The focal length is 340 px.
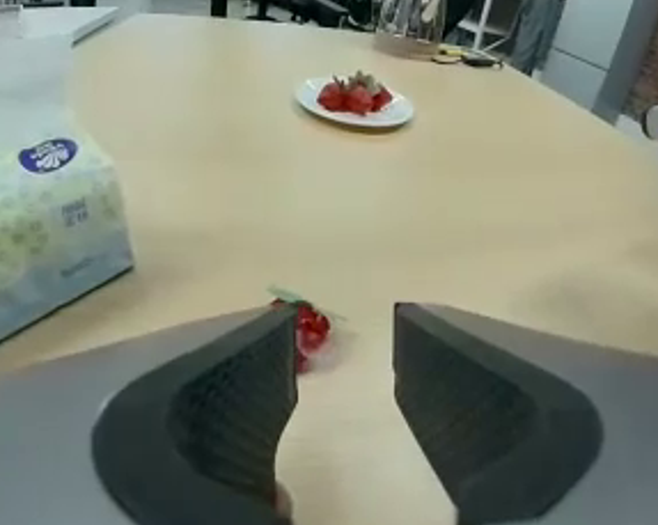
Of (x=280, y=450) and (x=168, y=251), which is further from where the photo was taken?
(x=168, y=251)

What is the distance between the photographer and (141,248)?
0.205 m

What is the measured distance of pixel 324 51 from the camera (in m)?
0.577

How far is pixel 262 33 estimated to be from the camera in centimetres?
62.5

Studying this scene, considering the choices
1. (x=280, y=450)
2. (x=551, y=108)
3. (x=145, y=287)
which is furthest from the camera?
(x=551, y=108)

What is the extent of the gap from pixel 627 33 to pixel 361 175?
2.579 metres

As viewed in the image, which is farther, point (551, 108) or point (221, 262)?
point (551, 108)

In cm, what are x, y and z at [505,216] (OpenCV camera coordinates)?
(15.3, -3.3, 28.2)

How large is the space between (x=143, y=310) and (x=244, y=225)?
3.35 inches

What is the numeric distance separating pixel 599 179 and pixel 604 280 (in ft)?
0.668

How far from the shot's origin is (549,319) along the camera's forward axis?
210 millimetres

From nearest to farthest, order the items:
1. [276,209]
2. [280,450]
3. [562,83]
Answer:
[280,450] < [276,209] < [562,83]

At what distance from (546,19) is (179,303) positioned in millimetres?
3048

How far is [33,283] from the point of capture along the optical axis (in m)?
0.142

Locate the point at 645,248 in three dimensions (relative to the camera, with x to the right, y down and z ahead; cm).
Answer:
(30.1, 1.0, 27.2)

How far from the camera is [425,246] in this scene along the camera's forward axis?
0.803ft

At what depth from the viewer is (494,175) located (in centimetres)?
32.8

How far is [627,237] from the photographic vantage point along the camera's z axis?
0.923ft

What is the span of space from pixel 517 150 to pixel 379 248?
273 mm

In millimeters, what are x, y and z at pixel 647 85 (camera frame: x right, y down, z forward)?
(2449, -1119, 1807)

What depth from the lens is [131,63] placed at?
16.21 inches

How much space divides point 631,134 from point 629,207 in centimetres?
282.2

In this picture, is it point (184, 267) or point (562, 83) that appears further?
point (562, 83)
